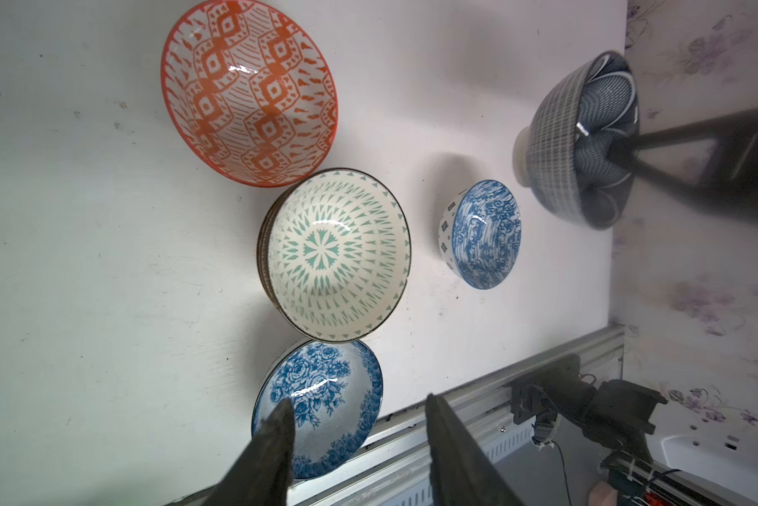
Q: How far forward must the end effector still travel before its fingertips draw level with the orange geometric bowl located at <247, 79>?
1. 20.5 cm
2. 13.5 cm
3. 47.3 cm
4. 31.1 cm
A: 1. 20.5 cm
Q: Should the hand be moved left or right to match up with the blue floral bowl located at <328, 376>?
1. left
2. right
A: 1. left
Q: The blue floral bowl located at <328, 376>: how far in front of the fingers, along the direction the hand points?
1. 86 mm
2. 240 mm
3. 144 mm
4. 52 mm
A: 3. 144 mm
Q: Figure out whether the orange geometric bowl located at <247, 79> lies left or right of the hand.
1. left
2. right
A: 1. left
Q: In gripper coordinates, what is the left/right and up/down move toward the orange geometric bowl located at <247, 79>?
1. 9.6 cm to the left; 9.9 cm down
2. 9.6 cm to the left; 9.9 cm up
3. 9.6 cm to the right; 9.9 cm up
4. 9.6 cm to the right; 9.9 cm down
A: 2. 9.6 cm to the left; 9.9 cm up
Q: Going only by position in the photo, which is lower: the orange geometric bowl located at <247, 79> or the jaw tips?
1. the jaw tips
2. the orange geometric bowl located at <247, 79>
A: 1. the jaw tips
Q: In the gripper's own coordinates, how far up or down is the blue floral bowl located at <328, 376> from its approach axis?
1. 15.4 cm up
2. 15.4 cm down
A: 2. 15.4 cm down
